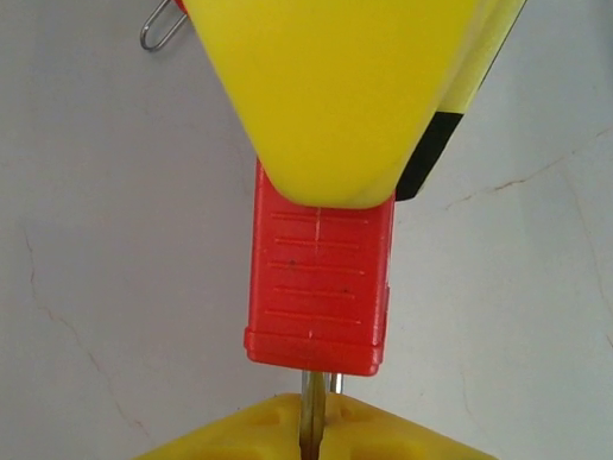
**Tell me whether the spot at (272, 49) is closer to the camera than the shackle at (310, 386). Write 1 for yes and 0 for no.**
1

**Of the spot at (318, 335) and the spot at (587, 313), which has the smaller depth?**
The spot at (318, 335).

**Where along the depth axis is the spot at (570, 428), counting from the camera?**
19.1 centimetres.

**Would the spot at (68, 283) be farther from the viewpoint than the spot at (531, 373)? Write 1 for yes and 0 for no.**
1

